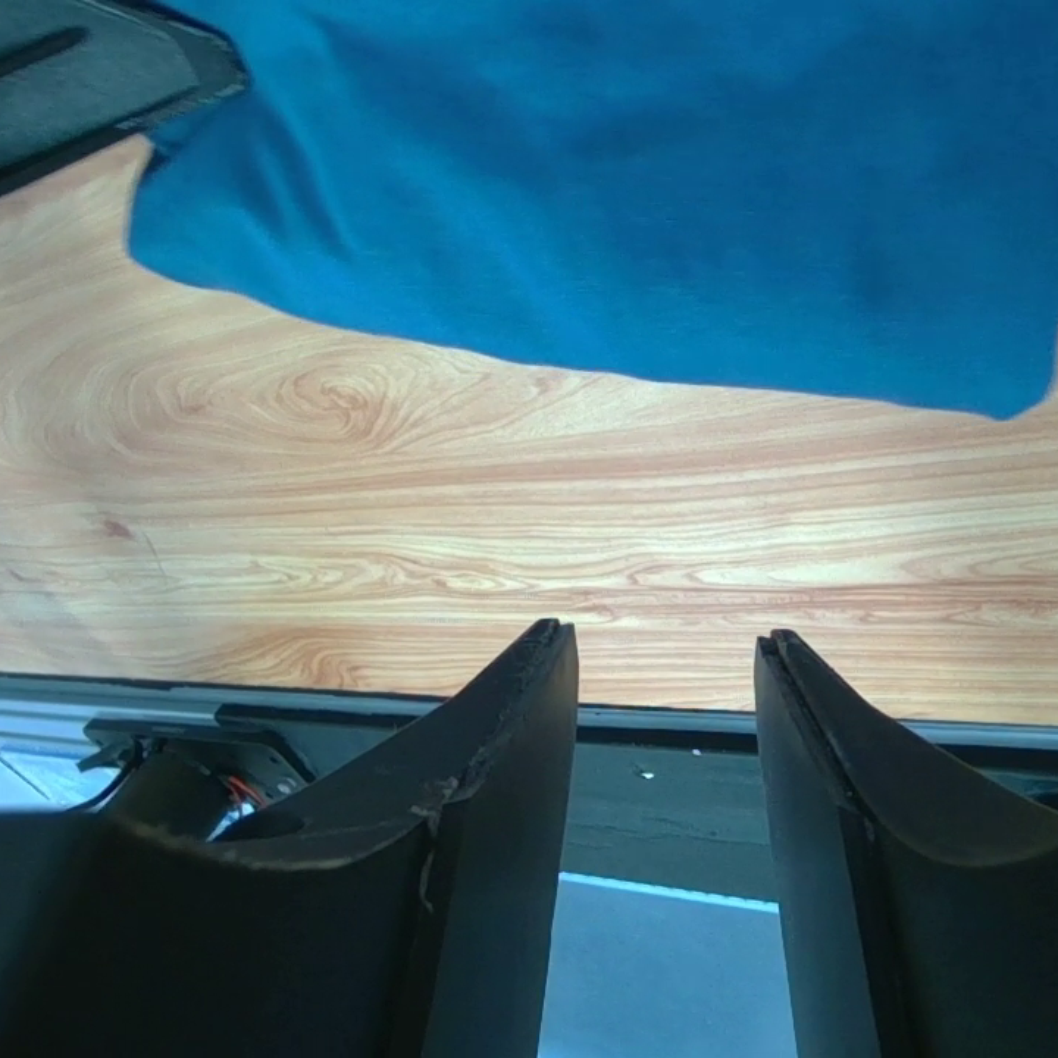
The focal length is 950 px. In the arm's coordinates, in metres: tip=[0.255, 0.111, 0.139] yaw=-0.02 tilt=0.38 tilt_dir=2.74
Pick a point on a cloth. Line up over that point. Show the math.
Cloth: at (726, 193)
Spot straight below the gripper: (833, 283)
Error right in the image ≈ -0.029 m
Error up in the image ≈ 0.017 m
Image right, in the arm's axes = (cos(yaw), sin(yaw)) = (cos(-0.02), sin(-0.02)) = (1.000, -0.020)
Image up, in the arm's axes = (-sin(yaw), cos(yaw)) = (0.020, 1.000)
Move = error right × image right + error up × image up = -0.029 × (1.000, -0.020) + 0.017 × (0.020, 1.000) = (-0.029, 0.018) m
New position = tip + move = (0.255, 0.111) + (-0.029, 0.018) = (0.226, 0.129) m
Distance to move = √((-0.029)² + 0.018²) = 0.034 m
Lined up already (within 0.02 m)? 0.034 ≥ 0.02, so no
